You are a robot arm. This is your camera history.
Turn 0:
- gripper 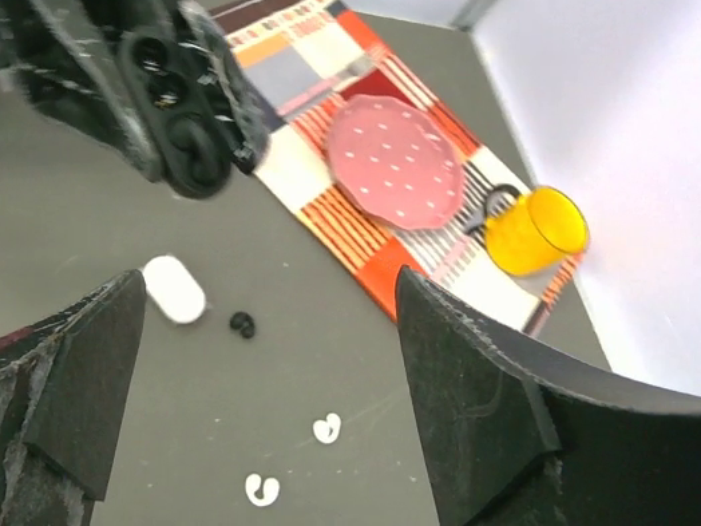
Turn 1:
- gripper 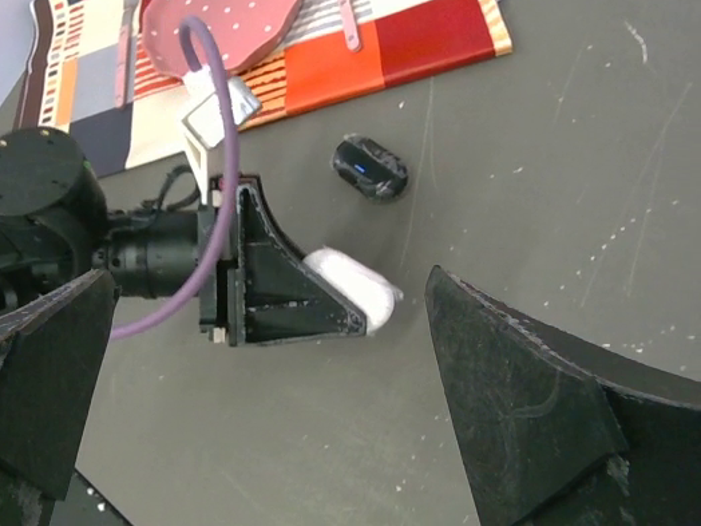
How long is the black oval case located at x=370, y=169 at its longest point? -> Roughly 66 mm at its longest.
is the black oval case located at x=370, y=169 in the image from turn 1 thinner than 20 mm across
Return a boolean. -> false
